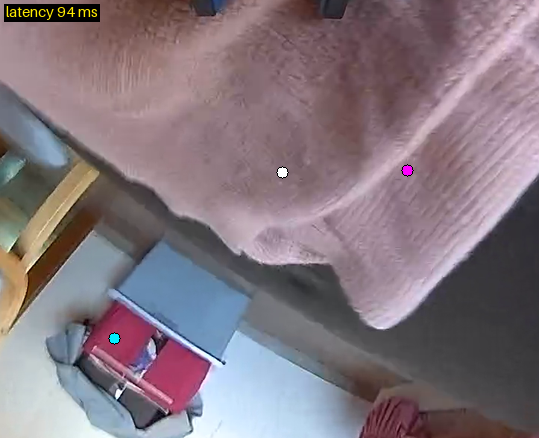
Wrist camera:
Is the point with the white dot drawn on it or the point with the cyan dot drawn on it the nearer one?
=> point with the white dot drawn on it
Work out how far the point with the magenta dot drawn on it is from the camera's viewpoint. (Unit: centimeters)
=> 13.2
